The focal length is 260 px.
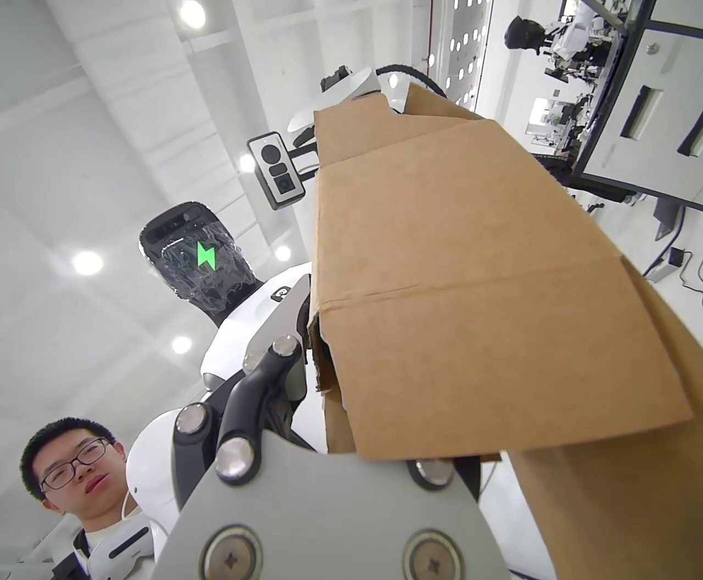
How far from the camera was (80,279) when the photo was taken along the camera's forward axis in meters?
2.737

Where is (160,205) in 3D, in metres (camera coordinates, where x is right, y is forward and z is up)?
(-2.143, 3.069, 0.915)

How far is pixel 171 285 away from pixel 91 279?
3.386 meters

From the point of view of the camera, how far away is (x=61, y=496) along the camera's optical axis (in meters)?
0.452

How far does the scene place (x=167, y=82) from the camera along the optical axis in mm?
2634

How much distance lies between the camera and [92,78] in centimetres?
217.7

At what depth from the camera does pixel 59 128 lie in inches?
86.75

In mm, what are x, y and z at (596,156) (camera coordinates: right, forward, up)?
(701, 662, 345)

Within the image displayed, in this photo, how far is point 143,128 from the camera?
2.626 m

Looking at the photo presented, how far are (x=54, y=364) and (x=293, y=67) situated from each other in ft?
16.970

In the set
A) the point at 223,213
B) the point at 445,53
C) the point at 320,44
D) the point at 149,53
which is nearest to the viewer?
the point at 149,53

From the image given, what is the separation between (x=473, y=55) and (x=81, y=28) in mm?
8383

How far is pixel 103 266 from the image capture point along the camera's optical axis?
112.49 inches

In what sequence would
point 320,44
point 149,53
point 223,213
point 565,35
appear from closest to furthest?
point 565,35 → point 149,53 → point 223,213 → point 320,44

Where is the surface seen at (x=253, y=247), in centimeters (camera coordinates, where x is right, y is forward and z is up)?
(-142.2, 425.0, 54.9)

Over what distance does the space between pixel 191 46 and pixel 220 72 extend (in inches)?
16.26

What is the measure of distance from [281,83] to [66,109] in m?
2.853

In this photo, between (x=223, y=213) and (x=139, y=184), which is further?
(x=223, y=213)

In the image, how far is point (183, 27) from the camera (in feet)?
9.181

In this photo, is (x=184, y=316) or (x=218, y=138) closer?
(x=218, y=138)

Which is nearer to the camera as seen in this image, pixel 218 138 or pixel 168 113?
pixel 168 113

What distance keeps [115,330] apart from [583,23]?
4.974 m

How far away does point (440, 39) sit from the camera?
247.41 inches
